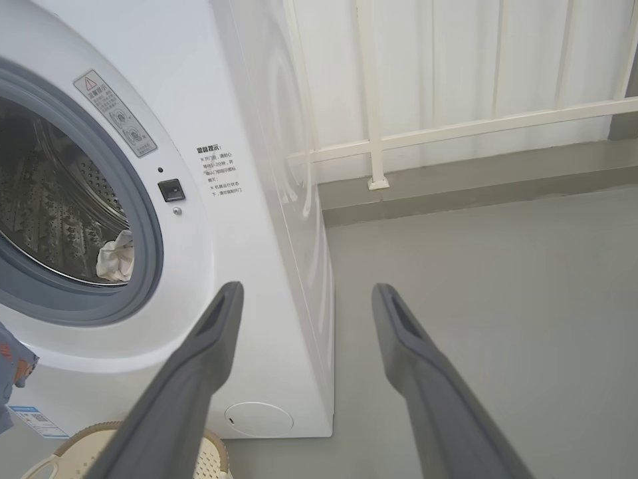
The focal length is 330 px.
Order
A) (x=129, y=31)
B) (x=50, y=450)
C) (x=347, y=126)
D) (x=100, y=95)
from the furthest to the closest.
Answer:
(x=347, y=126) → (x=50, y=450) → (x=100, y=95) → (x=129, y=31)

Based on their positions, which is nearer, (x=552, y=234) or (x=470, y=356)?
(x=470, y=356)

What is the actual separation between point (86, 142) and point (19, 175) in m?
0.42

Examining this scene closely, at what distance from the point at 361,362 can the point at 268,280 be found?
1.241ft

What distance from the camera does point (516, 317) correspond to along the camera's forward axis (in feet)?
2.15

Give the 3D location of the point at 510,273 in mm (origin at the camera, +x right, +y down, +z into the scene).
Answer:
(433, 78, 756)

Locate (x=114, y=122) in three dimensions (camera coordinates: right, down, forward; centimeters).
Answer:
(-18.8, -10.8, 28.5)

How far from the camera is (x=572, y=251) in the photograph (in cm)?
77.8

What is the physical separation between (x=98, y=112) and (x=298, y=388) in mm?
401

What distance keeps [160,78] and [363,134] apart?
0.84 metres

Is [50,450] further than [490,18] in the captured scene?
No

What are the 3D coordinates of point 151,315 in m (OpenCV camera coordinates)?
(-0.221, 0.101, 0.417)

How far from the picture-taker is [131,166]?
1.014 feet

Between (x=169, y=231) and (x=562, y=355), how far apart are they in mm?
658

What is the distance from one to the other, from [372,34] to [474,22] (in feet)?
0.88

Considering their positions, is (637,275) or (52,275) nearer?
(52,275)

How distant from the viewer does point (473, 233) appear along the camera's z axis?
2.963 feet

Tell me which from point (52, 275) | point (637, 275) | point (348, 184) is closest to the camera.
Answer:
point (52, 275)

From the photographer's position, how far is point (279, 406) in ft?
1.55

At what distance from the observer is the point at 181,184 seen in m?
0.31

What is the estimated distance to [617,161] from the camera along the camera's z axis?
95.2cm

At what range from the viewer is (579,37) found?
0.89 metres

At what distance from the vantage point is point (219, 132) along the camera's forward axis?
26.8cm
